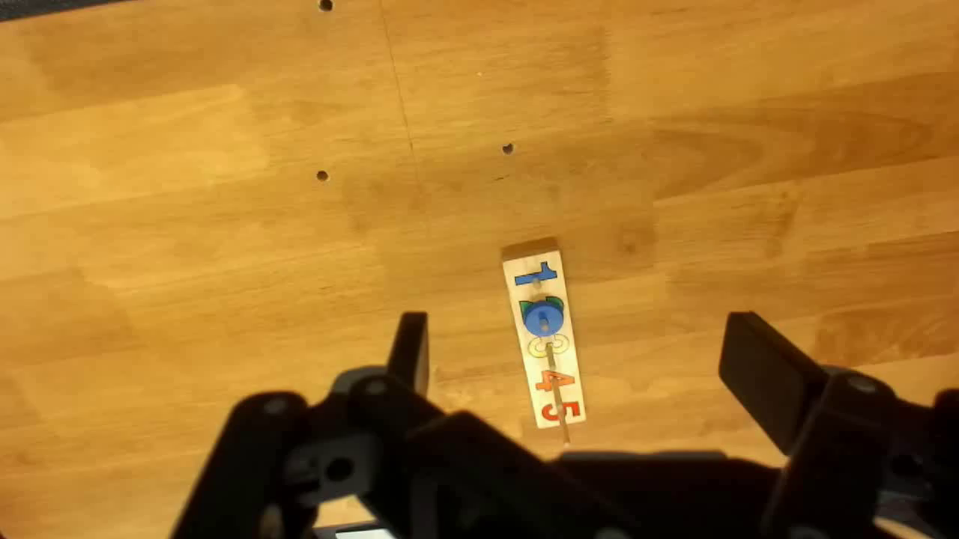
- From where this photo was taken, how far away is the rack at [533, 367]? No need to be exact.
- About 57 cm
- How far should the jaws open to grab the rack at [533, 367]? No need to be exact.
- About 5 cm
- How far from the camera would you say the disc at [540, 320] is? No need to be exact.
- About 53 cm
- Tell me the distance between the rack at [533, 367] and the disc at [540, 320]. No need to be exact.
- About 7 cm
